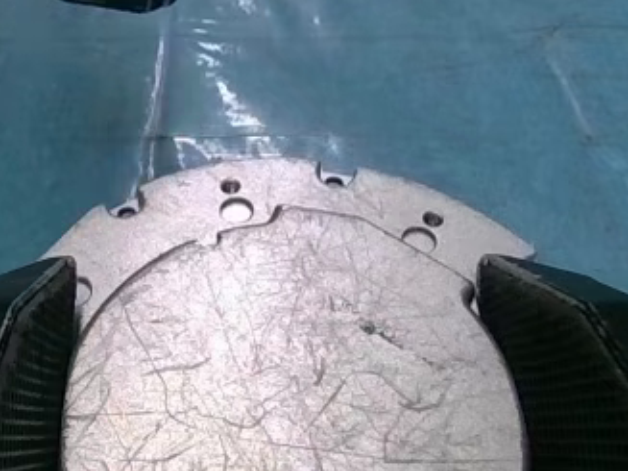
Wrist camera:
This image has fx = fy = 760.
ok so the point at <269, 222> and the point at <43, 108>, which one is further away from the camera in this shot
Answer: The point at <43, 108>
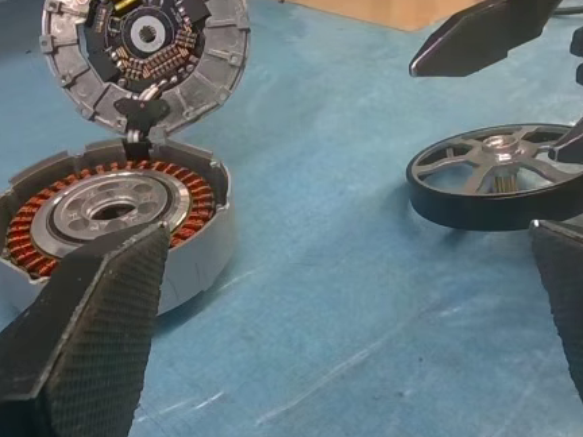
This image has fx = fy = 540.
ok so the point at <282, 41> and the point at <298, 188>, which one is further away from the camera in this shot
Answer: The point at <282, 41>
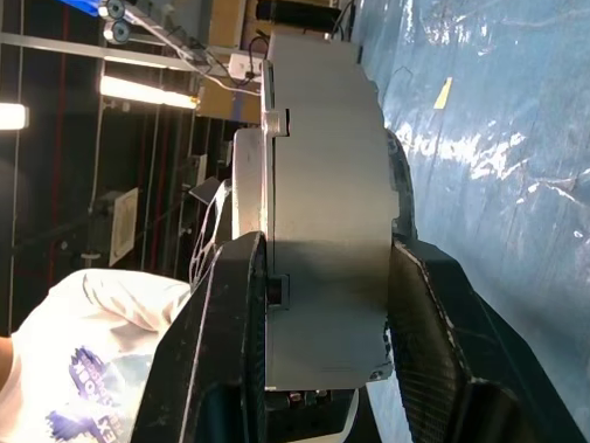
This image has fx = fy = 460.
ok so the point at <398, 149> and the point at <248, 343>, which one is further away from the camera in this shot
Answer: The point at <398, 149>
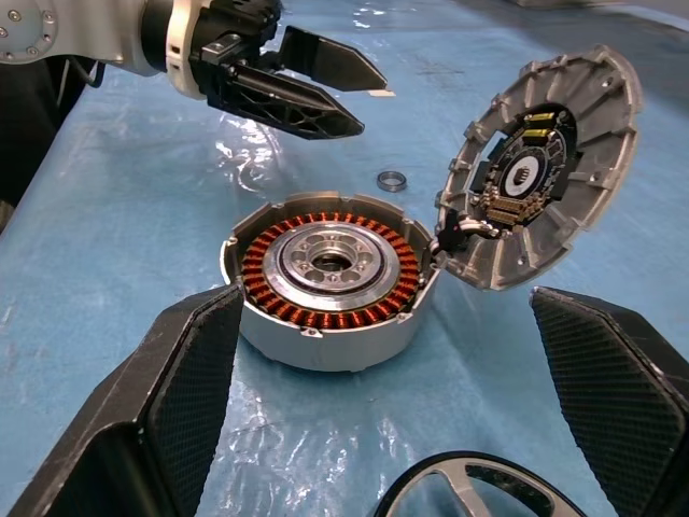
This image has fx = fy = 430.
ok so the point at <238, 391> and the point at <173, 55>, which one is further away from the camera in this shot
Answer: The point at <173, 55>
